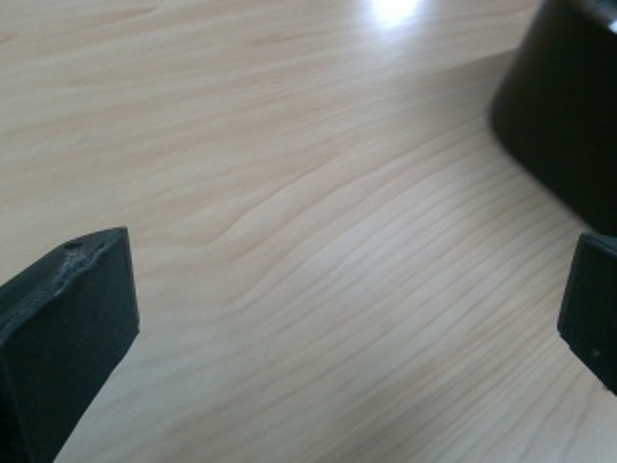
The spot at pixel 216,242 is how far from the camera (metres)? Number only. 0.153
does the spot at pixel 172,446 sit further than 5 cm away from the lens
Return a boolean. true
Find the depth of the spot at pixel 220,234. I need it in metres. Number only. 0.155
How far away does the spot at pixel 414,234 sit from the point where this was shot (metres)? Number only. 0.162
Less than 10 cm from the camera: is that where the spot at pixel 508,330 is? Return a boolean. false
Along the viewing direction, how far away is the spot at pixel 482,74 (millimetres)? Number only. 229
